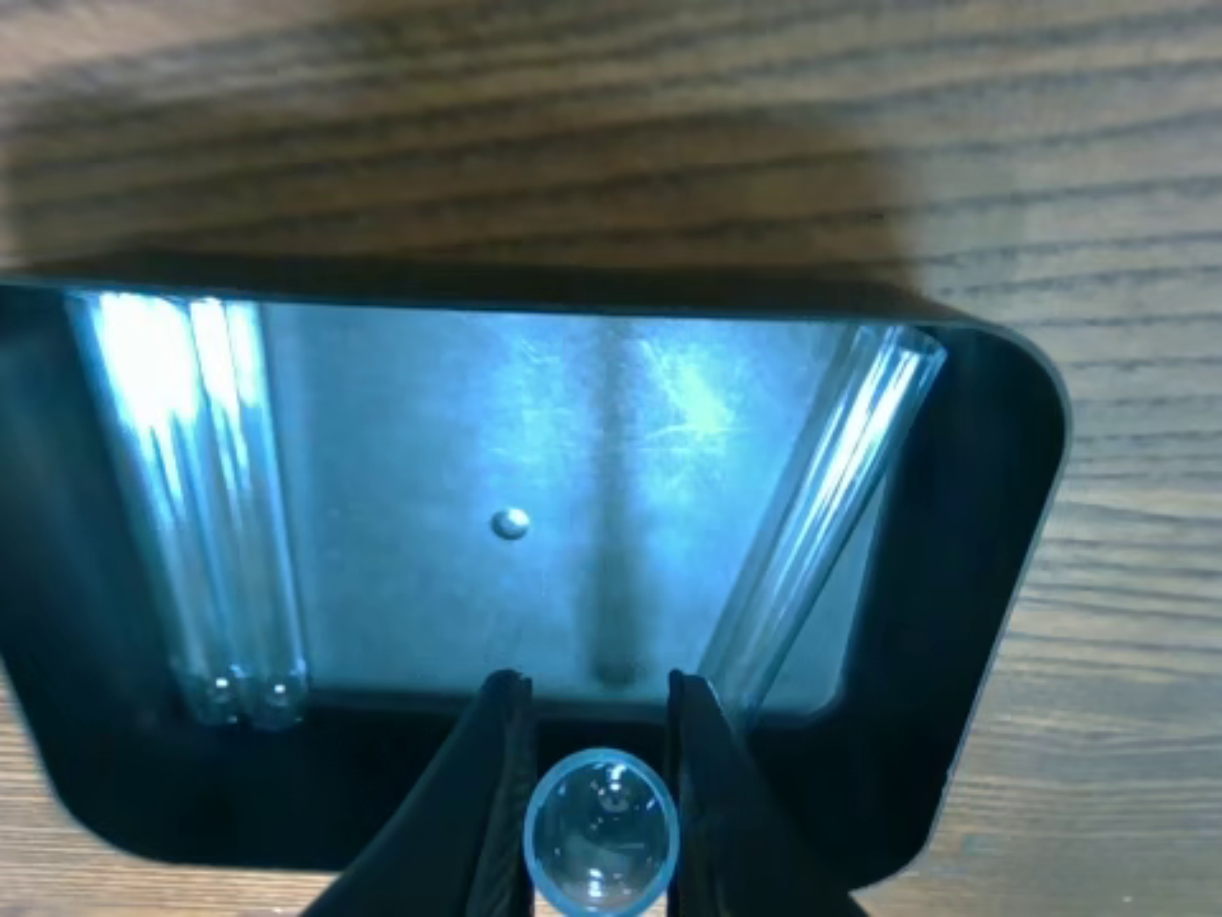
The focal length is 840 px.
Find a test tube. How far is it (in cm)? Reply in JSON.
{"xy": [889, 357], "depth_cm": 16.0}
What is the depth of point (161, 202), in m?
0.15
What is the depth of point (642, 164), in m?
0.15
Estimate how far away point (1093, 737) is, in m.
0.21
